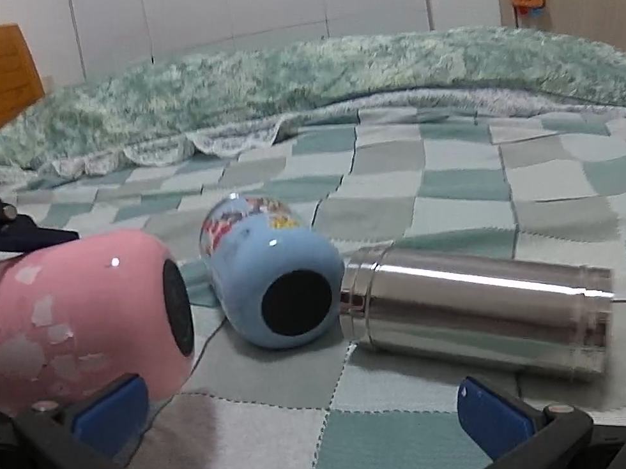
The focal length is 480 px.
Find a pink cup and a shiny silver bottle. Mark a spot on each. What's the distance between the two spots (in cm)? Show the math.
Pink cup: pixel (49, 324), depth ≈ 16.8 cm
Shiny silver bottle: pixel (543, 318), depth ≈ 22.2 cm
Offset across the image ≈ 22.3 cm
Depth offset = 22.2 - 16.8 = 5.4 cm
Distance = √(offset across the image² + depth offset²) = √(22.3² + 5.4²) = 22.9 cm
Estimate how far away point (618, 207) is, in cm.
39.2
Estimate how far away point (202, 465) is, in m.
0.22
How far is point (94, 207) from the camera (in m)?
0.68
